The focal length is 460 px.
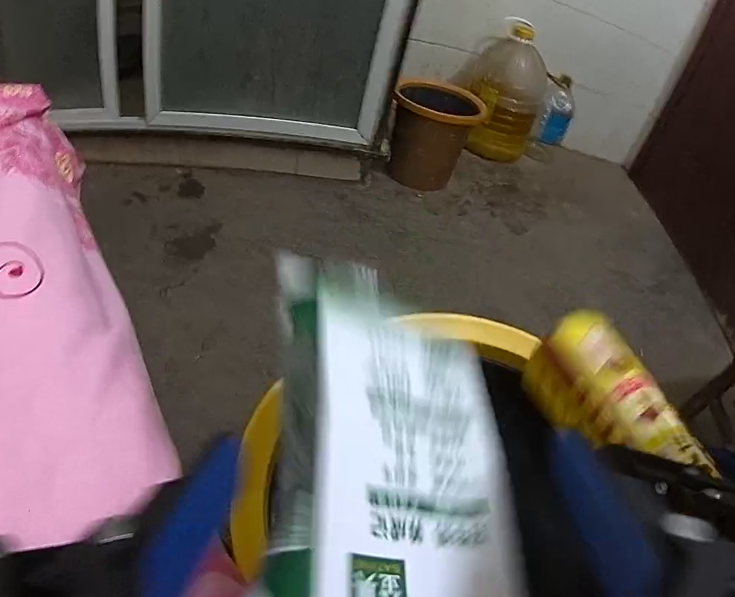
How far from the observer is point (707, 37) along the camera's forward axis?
1.19 meters

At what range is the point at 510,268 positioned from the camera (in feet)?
3.76

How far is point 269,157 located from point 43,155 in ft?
2.84

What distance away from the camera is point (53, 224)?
280 mm

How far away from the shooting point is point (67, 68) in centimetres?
93.6

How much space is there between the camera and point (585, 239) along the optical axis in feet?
4.34

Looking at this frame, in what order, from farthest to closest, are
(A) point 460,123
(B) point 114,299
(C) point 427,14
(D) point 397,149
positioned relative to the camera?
(C) point 427,14 > (D) point 397,149 > (A) point 460,123 > (B) point 114,299

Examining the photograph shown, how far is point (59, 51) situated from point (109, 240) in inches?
22.76

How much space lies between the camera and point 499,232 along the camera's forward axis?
48.91 inches

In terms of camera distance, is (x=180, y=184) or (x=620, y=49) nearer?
(x=180, y=184)

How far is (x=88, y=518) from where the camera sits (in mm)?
145

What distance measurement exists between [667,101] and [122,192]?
202.1cm

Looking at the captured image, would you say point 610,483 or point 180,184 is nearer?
point 610,483

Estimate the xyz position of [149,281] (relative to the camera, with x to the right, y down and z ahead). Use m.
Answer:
(-0.472, -0.040, 0.907)

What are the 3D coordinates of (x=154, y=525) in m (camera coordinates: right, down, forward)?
(-0.044, 0.045, 0.077)

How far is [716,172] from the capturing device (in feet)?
4.05

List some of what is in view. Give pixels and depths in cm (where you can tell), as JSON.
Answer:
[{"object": "yellow-rimmed trash bin", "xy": [458, 325], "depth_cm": 31.3}, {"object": "yellow box", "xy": [613, 389]}]

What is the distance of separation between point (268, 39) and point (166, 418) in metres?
0.85
